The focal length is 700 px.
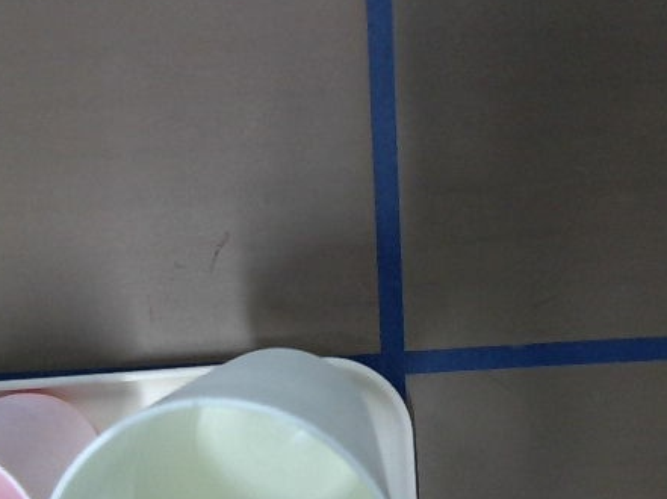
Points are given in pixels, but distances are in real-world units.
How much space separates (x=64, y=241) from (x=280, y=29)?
0.395 ft

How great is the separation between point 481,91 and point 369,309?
9.7 centimetres

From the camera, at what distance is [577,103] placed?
0.912 feet

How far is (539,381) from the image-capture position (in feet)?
0.94

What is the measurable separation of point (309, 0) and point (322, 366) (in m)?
0.15

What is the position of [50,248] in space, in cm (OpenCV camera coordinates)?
(-11.4, 0.0, 28.7)

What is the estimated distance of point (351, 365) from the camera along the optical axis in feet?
0.94

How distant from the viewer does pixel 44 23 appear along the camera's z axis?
10.99 inches

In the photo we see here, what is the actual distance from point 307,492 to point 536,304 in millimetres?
127

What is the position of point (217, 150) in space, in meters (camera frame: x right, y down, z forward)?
(-0.046, -0.039, 0.282)

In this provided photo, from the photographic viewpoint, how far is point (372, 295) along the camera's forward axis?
0.29 m

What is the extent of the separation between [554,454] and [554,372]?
0.04m

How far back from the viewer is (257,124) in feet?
0.92

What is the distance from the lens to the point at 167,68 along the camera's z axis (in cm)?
28.0

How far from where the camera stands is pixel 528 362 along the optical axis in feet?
0.94

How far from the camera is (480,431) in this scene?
290mm

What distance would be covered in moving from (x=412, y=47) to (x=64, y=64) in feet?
0.44

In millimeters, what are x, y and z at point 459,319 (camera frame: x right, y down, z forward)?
(52, 29, 286)
